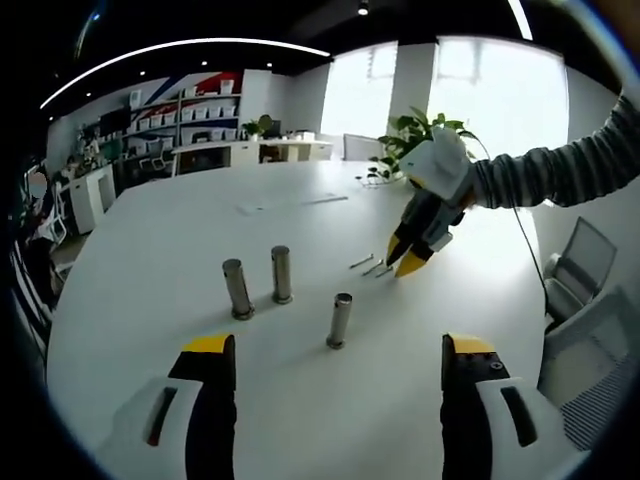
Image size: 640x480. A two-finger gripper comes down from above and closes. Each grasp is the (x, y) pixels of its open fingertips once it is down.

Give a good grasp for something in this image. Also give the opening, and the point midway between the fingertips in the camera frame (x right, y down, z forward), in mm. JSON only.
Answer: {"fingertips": [[262, 275], [299, 274]], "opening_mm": 40, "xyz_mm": [-56, 33, 222]}

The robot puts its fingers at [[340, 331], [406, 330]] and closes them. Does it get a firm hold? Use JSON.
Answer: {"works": false, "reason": "finger_hits_object"}

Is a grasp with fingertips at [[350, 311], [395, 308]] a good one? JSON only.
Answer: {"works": false, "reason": "finger_hits_object"}

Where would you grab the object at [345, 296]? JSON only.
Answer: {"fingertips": [[304, 320], [371, 322]]}

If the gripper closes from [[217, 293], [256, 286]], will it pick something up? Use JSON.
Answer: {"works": true}

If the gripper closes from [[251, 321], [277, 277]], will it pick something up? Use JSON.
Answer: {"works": false, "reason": "misses"}

